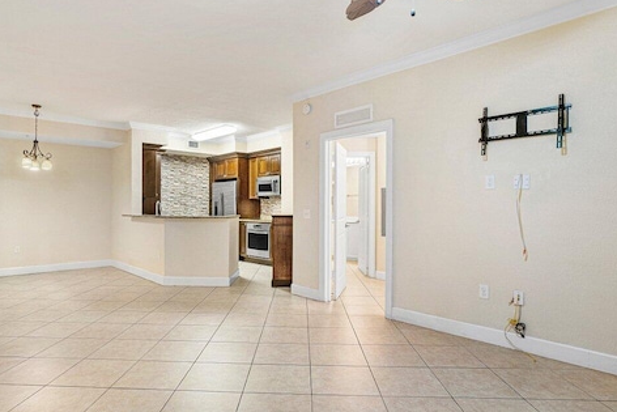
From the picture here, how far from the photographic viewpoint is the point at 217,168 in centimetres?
823

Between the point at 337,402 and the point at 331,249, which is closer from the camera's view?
the point at 337,402

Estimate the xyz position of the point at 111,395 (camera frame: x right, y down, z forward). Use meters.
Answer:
(-1.28, 1.22, 2.20)

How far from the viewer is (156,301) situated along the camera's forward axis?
4.38m

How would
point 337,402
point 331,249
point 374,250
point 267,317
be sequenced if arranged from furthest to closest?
point 374,250
point 331,249
point 267,317
point 337,402

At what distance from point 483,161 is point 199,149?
597 cm

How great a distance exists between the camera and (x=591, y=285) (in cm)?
275

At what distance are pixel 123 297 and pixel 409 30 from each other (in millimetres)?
4586

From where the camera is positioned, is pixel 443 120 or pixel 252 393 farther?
pixel 443 120

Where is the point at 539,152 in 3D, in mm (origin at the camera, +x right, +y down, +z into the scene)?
(1869, -442, 2947)

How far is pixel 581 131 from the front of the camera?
2766 millimetres

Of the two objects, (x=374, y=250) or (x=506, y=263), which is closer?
(x=506, y=263)

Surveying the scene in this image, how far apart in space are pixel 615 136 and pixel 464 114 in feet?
3.55

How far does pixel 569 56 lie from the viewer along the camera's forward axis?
9.17 ft

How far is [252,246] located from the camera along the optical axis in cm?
751

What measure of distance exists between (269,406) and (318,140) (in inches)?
124

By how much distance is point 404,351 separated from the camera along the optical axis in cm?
303

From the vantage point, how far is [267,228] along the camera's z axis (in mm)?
7174

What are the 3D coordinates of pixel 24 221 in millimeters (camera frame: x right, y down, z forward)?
(-5000, 271, 5820)

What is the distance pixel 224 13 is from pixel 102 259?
590 cm

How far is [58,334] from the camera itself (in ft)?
10.5

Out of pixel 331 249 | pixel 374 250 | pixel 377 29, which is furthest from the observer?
pixel 374 250

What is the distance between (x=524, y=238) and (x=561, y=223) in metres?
0.28
